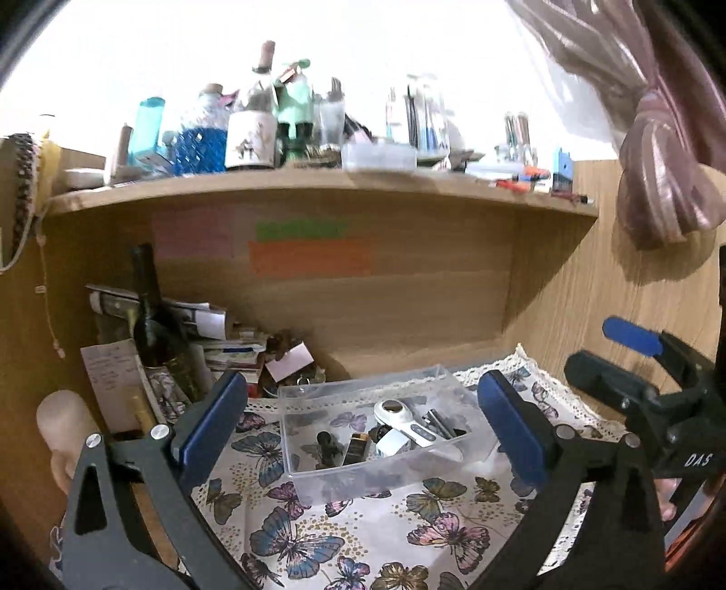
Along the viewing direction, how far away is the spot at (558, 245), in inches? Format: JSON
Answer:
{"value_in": 16.2}
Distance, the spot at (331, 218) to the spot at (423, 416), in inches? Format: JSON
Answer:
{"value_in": 13.9}
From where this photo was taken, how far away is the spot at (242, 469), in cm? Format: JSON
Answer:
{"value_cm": 28.3}
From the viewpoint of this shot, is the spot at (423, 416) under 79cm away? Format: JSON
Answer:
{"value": true}
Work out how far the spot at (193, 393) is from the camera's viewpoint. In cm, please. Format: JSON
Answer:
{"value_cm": 28.2}
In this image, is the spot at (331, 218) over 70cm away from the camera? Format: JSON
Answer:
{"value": false}
